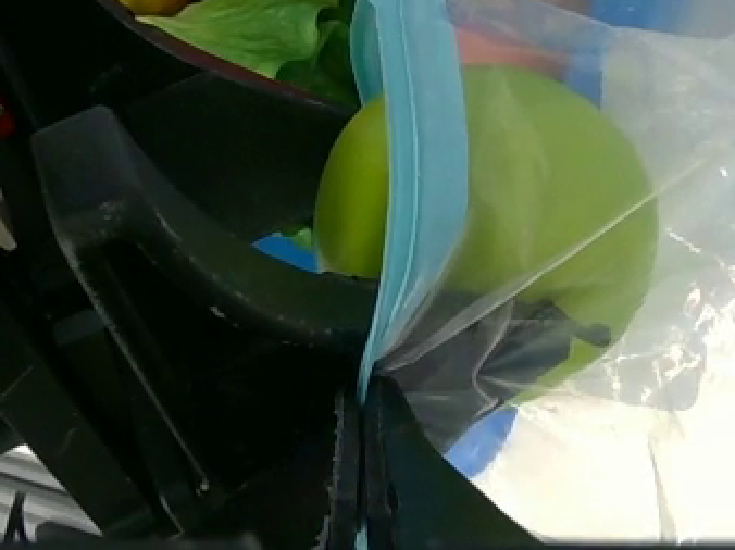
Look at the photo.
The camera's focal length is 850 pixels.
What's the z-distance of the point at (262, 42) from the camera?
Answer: Approx. 0.356 m.
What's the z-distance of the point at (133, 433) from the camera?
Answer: Approx. 0.147 m.
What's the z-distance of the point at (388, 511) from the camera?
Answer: Approx. 0.086 m.
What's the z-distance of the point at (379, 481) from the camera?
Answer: Approx. 0.095 m.
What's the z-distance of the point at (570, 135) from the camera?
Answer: Approx. 0.180 m.
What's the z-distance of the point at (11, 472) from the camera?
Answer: Approx. 0.715 m.
